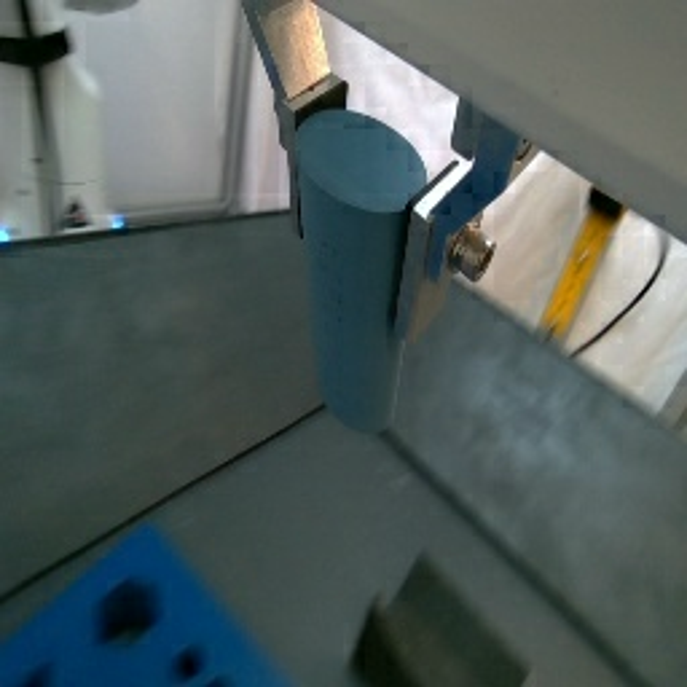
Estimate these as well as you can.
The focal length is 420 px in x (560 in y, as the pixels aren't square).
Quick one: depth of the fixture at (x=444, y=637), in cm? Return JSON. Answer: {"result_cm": 39.9}
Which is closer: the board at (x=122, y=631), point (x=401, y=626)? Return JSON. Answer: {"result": "board at (x=122, y=631)"}
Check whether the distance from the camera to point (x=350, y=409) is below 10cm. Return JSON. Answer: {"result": false}
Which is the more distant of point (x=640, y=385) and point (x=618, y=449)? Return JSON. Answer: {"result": "point (x=640, y=385)"}
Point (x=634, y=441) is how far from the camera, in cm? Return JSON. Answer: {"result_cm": 49.4}
